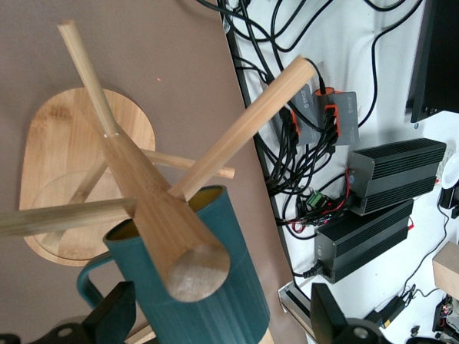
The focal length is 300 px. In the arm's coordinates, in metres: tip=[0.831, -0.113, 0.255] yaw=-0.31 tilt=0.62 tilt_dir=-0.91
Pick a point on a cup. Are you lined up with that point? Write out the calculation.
Cup: pixel (209, 333)
Going straight down, the gripper lands at: (222, 300)
Offset right in the image ≈ -0.010 m
Offset up in the image ≈ -0.017 m
Image right, in the arm's axes = (cos(yaw), sin(yaw)) = (cos(-0.31), sin(-0.31)) = (0.952, -0.305)
Image up, in the arm's axes = (-sin(yaw), cos(yaw)) = (0.305, 0.952)
Move = offset right × image right + offset up × image up = -0.010 × (0.952, -0.305) + (-0.017) × (0.305, 0.952) = (-0.015, -0.013) m
New position = tip + move = (0.831, -0.113) + (-0.015, -0.013) = (0.816, -0.126) m
Length of the move = √((-0.015)² + (-0.013)²) = 0.01985 m
Lined up (within 0.02 m)? 0.01985 < 0.02, so yes
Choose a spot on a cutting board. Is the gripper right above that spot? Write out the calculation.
Cutting board: pixel (62, 149)
Going straight down, the gripper lands at: (222, 300)
Offset right in the image ≈ -0.061 m
Offset up in the image ≈ 0.036 m
Image right, in the arm's axes = (cos(yaw), sin(yaw)) = (cos(-0.31), sin(-0.31)) = (0.952, -0.305)
Image up, in the arm's axes = (-sin(yaw), cos(yaw)) = (0.305, 0.952)
Move = offset right × image right + offset up × image up = -0.061 × (0.952, -0.305) + 0.036 × (0.305, 0.952) = (-0.047, 0.053) m
New position = tip + move = (0.831, -0.113) + (-0.047, 0.053) = (0.784, -0.060) m
Length of the move = √((-0.047)² + 0.053²) = 0.071 m
Lined up (within 0.02 m)? 0.071 ≥ 0.02, so no
